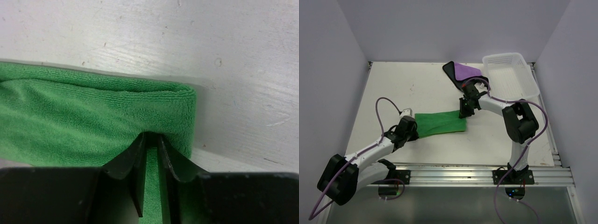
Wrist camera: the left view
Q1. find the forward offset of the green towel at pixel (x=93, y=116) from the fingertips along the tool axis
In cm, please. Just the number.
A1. 1.4

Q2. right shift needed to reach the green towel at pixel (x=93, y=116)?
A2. no

